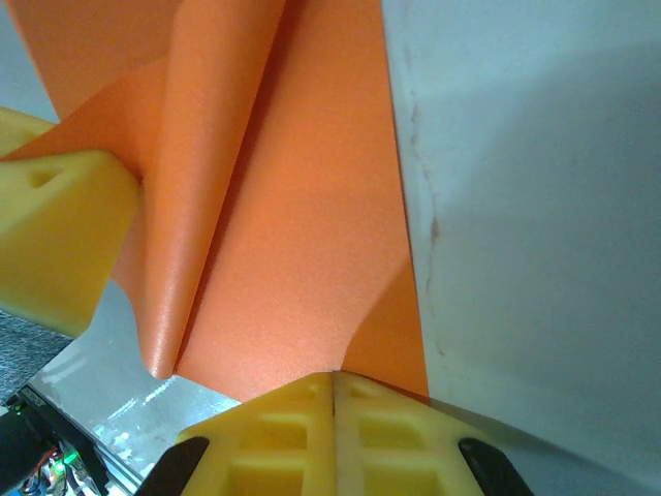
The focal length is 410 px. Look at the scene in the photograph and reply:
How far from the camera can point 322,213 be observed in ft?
0.242

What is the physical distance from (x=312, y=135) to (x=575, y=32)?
39 millimetres

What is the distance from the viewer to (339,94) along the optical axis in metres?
0.062

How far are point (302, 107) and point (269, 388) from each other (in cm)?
7.8

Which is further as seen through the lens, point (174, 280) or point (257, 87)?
point (174, 280)

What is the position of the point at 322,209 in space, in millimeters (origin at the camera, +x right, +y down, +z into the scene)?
(-1, -7, 73)

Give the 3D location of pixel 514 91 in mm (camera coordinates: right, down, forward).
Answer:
(23, -19, 49)

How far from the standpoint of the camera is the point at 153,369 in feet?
0.427

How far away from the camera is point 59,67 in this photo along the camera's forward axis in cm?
10.7

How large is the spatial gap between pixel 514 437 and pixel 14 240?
0.097 m

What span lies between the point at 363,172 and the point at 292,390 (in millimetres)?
45

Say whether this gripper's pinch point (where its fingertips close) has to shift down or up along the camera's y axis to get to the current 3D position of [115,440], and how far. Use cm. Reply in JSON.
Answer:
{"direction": "down", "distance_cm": 9.5}

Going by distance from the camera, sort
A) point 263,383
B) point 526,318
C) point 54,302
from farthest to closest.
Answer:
point 263,383 → point 54,302 → point 526,318

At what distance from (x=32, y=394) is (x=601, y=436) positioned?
46.3 centimetres

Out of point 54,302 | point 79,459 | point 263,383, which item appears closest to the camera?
point 54,302

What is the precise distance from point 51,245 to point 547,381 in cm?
9.4

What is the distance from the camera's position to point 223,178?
0.078m

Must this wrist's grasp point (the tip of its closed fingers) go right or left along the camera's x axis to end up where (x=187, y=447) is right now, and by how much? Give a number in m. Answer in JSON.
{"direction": "left", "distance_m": 0.023}

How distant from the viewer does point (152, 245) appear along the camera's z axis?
9.8 centimetres

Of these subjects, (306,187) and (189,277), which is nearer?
(306,187)

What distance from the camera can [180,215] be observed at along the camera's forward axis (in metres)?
0.084

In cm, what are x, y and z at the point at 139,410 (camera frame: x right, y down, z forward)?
(-9.5, 8.2, 20.3)

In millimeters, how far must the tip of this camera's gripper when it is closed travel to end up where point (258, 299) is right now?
28

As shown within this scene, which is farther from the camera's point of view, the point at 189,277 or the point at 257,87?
the point at 189,277

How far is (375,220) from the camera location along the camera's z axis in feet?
0.223

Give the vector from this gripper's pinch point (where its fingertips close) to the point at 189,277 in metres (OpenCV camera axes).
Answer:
(-0.035, -0.026, 0.005)

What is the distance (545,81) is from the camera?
0.047 meters
